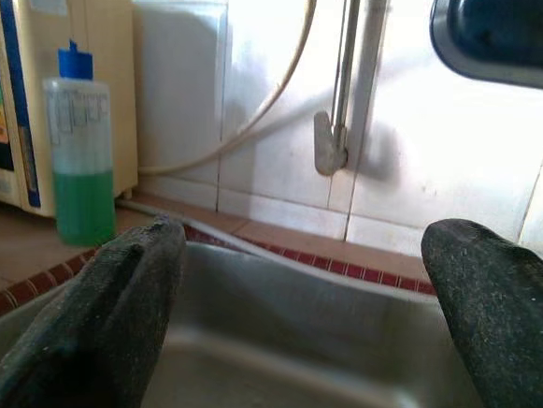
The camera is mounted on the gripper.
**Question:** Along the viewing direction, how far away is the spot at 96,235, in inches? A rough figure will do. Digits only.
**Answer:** 16

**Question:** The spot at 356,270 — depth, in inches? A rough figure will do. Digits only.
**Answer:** 16

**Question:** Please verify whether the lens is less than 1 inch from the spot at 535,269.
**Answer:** no

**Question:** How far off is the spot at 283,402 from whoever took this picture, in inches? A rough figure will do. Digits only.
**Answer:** 17

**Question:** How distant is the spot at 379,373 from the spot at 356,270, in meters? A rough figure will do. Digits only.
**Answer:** 0.12

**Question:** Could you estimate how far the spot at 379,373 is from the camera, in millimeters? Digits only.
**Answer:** 417

